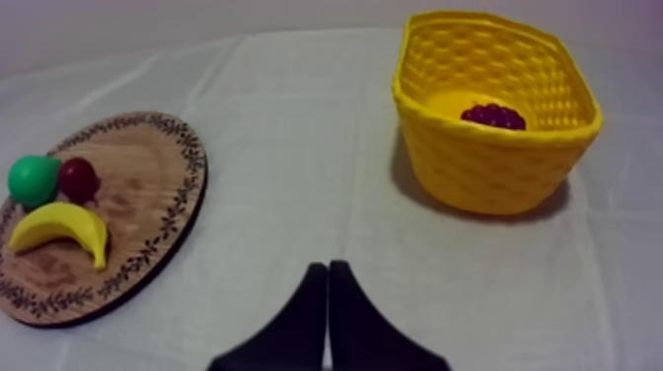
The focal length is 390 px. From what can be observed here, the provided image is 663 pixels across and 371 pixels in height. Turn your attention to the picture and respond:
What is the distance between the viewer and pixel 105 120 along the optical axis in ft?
1.50

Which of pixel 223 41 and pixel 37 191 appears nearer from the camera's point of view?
pixel 37 191

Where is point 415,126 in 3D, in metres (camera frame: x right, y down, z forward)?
(0.055, -0.045, 0.281)

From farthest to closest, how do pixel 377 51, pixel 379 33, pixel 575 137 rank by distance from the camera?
pixel 379 33 → pixel 377 51 → pixel 575 137

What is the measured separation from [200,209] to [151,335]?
132 mm

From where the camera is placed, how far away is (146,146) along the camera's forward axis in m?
0.41

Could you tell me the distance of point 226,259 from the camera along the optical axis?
0.31 metres

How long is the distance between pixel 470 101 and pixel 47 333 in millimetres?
522

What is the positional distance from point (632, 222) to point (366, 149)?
0.965 ft

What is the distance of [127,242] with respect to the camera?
31.5cm

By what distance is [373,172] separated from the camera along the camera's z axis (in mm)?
372

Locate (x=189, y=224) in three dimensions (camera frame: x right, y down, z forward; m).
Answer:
(-0.142, 0.035, 0.336)

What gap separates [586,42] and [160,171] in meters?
0.72

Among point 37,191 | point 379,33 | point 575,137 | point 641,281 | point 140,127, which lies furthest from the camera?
point 379,33

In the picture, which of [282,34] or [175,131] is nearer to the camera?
[175,131]

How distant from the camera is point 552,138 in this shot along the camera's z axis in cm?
24.0

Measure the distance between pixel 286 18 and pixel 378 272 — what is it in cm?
48.5

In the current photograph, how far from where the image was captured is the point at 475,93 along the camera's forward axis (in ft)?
1.47

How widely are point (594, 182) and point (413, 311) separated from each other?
9.82 inches

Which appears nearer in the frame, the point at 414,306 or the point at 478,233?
the point at 414,306

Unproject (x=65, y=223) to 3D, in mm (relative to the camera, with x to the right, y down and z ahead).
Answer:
(-270, 35, 302)

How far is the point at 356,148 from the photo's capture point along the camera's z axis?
396 millimetres

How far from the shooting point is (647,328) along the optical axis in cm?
23.2
